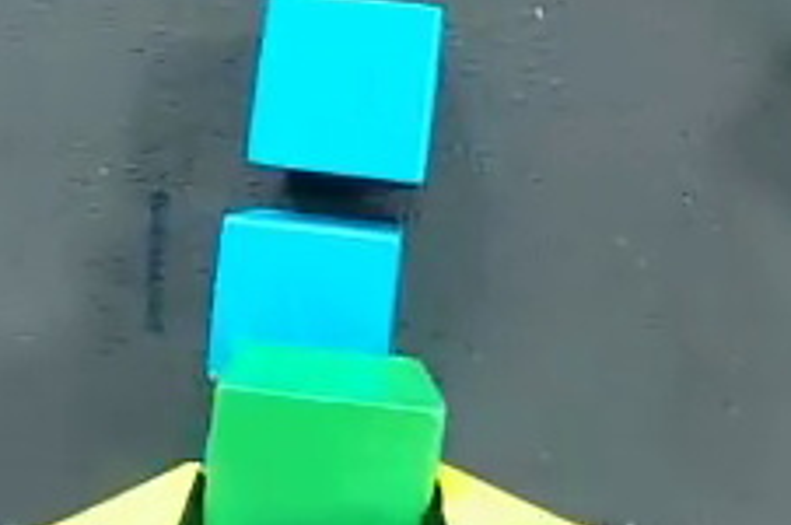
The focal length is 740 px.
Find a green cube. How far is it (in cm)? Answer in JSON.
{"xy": [320, 439], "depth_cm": 9.0}
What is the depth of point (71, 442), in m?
0.160
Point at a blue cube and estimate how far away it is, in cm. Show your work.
Pixel: (351, 64)
Endpoints: (258, 77), (432, 95)
Size in pixels = √((432 − 258)² + (95 − 77)²) = 175 px
True size ≈ 2.9 cm
Distance = focal length × true size / size in pixels = 740 × 2.9 / 175 = 12.3 cm
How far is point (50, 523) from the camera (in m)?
0.161
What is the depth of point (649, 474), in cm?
13.9
